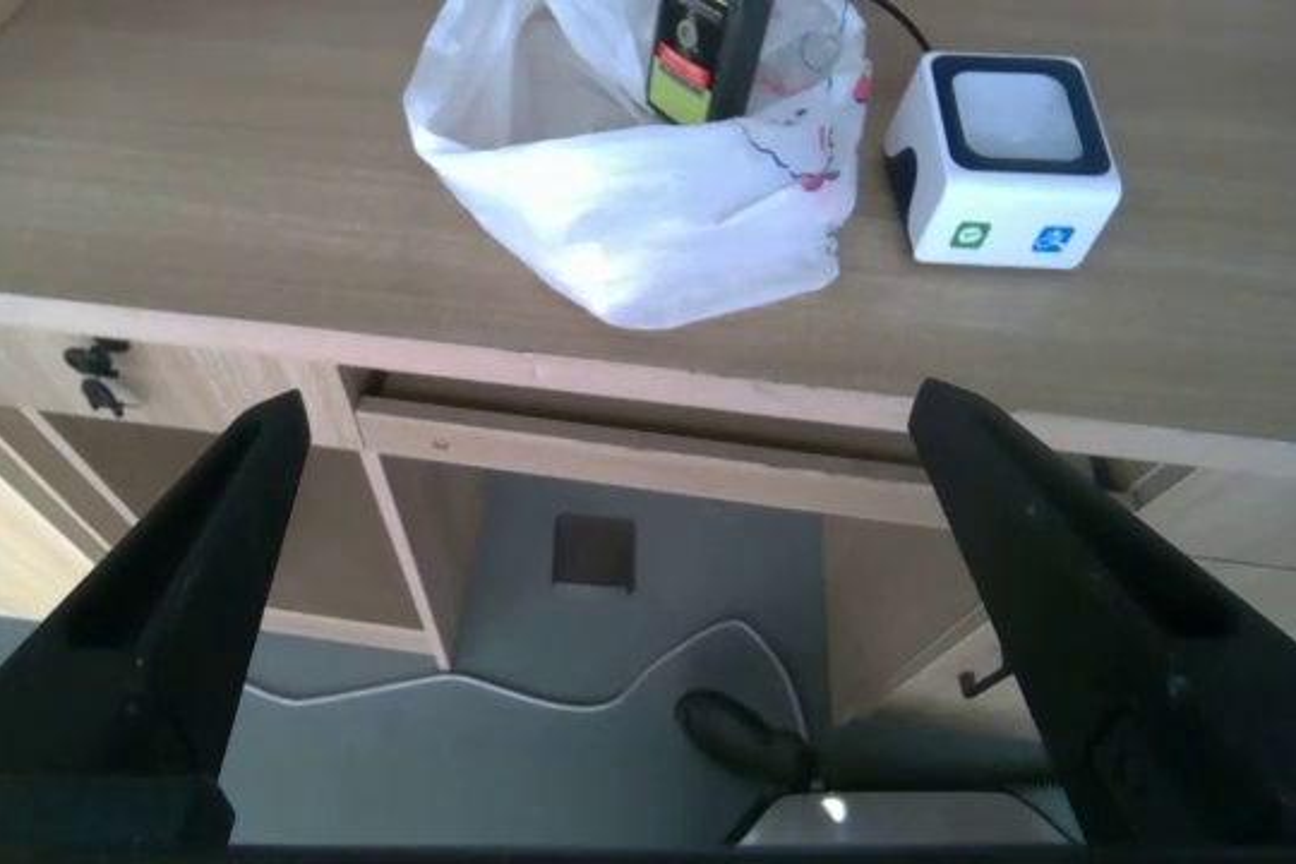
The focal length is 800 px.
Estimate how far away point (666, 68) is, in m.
0.494
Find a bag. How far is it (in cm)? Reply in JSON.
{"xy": [632, 166], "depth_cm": 36.9}
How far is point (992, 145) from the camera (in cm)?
42.6
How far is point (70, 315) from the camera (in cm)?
44.3
